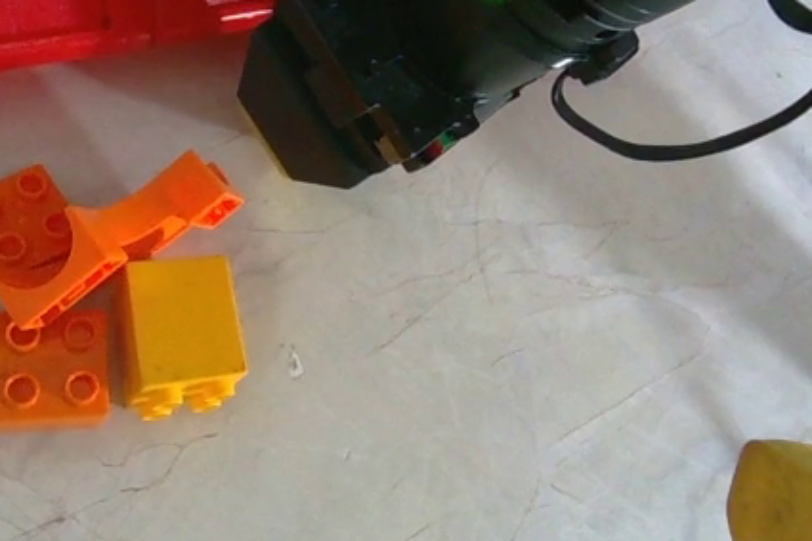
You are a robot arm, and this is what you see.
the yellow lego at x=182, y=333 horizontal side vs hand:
Left
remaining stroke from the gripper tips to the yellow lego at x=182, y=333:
4.5 inches
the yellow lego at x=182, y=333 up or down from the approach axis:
Down
